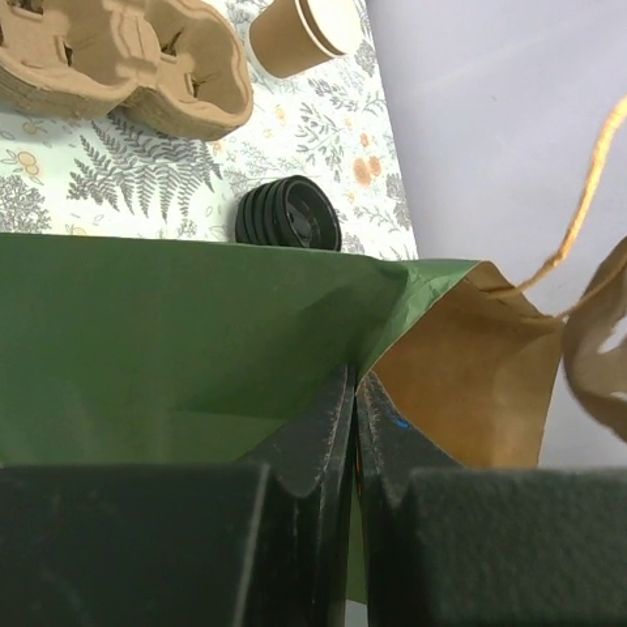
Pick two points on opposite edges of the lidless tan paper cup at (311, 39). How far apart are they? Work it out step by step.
Actual span: about 11.8 cm
Endpoints: (250, 39), (361, 39)
Apparent span = 361 - 250 = 111 px
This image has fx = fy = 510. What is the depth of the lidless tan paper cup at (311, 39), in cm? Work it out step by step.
Depth = focal length * actual span / apparent span = 510 * 11.8 / 111 = 54.2 cm
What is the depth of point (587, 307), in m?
0.232
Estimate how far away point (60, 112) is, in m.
0.336
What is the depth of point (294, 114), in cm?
60.8
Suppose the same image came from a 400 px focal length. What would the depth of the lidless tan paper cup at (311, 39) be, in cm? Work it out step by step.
Depth = focal length * actual span / apparent span = 400 * 11.8 / 111 = 42.5 cm
